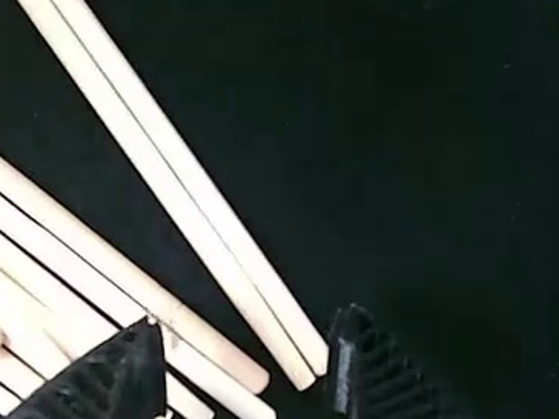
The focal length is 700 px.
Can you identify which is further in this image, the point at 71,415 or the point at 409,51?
the point at 409,51

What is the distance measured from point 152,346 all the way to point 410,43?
0.290 ft

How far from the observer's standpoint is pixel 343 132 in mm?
157

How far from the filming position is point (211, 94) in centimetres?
15.4

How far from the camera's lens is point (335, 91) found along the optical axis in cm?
15.7

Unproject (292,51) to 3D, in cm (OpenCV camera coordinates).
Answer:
(0.3, -3.5, 15.7)

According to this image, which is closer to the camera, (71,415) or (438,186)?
(71,415)

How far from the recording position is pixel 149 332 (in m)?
0.126

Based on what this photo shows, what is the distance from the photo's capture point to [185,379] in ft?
0.485

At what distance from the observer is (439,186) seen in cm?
15.9

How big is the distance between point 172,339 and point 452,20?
94 mm

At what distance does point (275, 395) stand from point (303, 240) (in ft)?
0.113

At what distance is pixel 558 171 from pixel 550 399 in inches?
2.00

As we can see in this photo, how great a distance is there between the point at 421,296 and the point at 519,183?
34mm

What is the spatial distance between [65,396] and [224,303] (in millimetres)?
50

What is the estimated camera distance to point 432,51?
6.35 inches

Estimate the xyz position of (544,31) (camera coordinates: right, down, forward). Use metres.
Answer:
(0.059, -0.040, 0.165)

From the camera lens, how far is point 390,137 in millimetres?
158

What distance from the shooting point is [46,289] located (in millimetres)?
143

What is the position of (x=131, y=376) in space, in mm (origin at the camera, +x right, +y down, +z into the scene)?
(-25, 28, 114)

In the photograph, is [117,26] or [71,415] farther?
[117,26]
